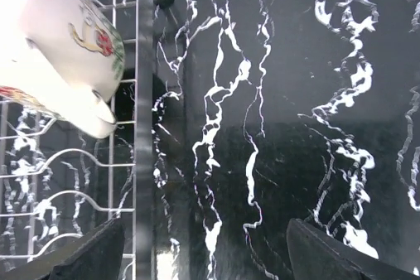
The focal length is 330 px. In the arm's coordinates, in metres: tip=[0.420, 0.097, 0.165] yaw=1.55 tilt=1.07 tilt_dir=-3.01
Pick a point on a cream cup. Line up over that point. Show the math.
Cream cup: at (49, 41)
Spot straight below the gripper: (250, 235)
Gap right in the picture ≈ -0.106 m
Gap up in the picture ≈ 0.121 m
Picture right, in the arm's axes = (cos(yaw), sin(yaw)) = (cos(1.55), sin(1.55)) = (0.021, 1.000)
Picture up, in the arm's axes = (-sin(yaw), cos(yaw)) = (-1.000, 0.021)
Move = gap right × picture right + gap up × picture up = -0.106 × (0.021, 1.000) + 0.121 × (-1.000, 0.021) = (-0.123, -0.103) m
Goal = tip + move = (0.420, 0.097) + (-0.123, -0.103) = (0.297, -0.006) m
Length of the move = √((-0.123)² + (-0.103)²) = 0.160 m
Lined up to begin with (within 0.02 m)? 0.160 ≥ 0.02, so no
